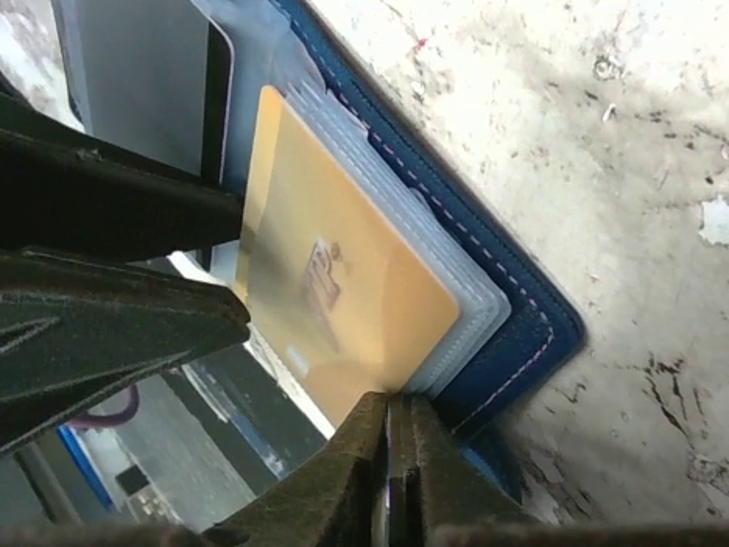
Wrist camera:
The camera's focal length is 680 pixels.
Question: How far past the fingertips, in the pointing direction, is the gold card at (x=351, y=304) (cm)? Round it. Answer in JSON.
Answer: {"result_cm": 1}

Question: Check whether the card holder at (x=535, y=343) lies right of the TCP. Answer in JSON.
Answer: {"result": true}

